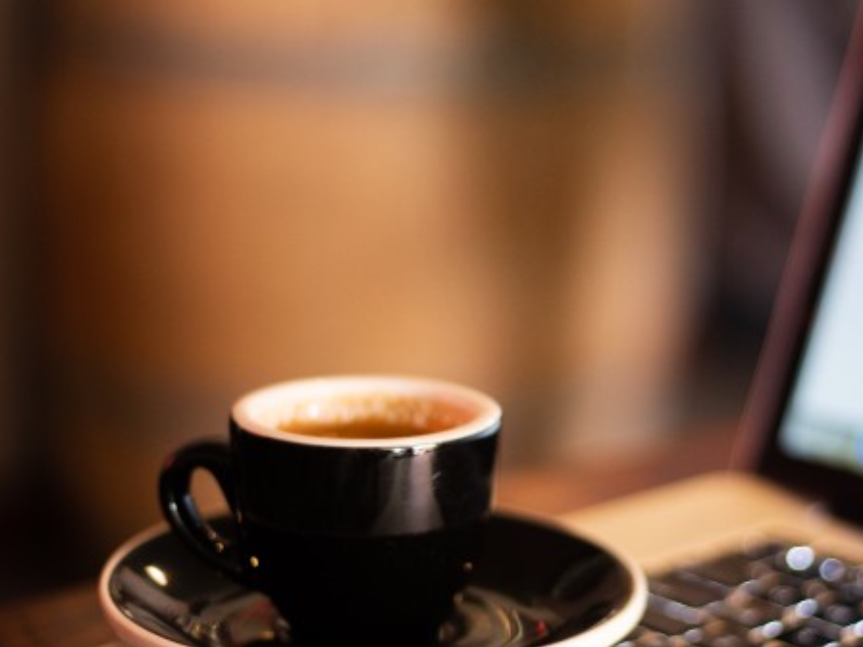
the espresso cup at (349,507) depth value: 539mm
the cup handle at (187,505) depth from viewpoint: 571mm
front-most of the spot at (723,597), the spot at (390,607): the spot at (390,607)
depth of the cup rim at (349,384): 593mm
the spot at (305,520) depth estimate: 542mm
estimated 3D distance, the espresso cup at (349,507) to the cup handle at (187,505): 54mm
